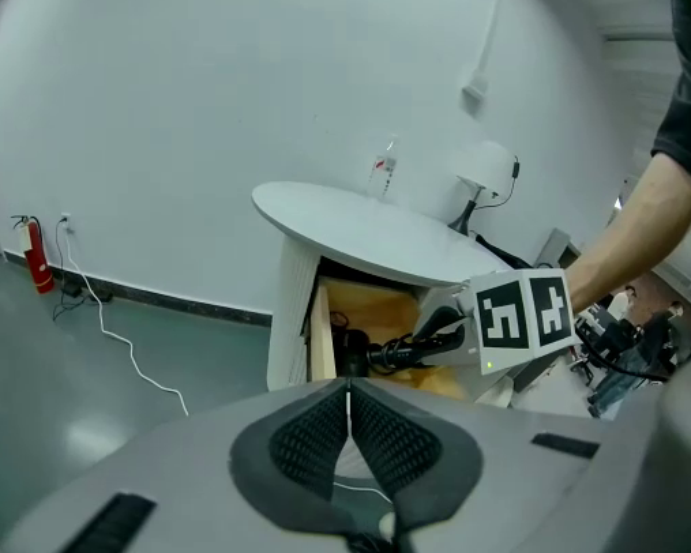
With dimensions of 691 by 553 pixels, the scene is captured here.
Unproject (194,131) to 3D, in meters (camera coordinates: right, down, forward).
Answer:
(-0.536, -0.518, 0.543)

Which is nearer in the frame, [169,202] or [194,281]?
[169,202]

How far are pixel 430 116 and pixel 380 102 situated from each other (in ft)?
0.642

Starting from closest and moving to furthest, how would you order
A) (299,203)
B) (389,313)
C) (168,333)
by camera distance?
(299,203) < (389,313) < (168,333)

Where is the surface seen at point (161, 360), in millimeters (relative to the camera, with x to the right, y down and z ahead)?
(-796, 361, 675)

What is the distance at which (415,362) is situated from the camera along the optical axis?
29.3 cm

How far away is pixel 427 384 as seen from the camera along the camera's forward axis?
353 millimetres

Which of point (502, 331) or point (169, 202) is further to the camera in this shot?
point (169, 202)

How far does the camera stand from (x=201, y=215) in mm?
706

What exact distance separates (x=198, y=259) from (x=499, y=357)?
3.380ft

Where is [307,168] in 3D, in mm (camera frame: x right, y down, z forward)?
(-136, -389, 682)

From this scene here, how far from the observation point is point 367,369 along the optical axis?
339 millimetres

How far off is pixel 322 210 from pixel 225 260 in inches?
25.59

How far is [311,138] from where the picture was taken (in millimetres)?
630

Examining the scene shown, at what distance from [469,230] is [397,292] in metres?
0.589

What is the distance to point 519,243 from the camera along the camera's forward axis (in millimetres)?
975

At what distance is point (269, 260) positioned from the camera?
2.794 ft

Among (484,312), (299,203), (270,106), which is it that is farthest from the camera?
(270,106)

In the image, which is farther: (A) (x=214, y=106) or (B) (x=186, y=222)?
(B) (x=186, y=222)

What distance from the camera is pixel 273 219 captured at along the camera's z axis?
26.7 cm

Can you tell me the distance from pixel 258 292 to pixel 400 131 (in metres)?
0.903

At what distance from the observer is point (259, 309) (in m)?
0.981

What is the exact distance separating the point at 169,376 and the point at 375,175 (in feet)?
3.653
